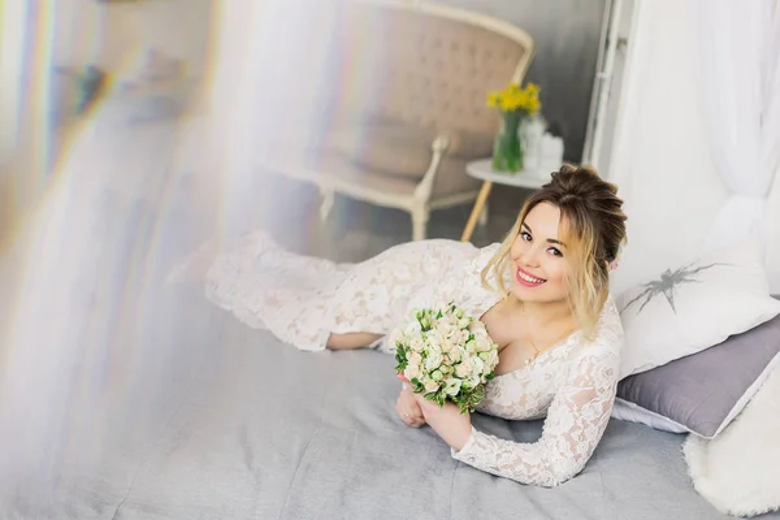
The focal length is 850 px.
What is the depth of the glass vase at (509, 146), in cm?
324.2
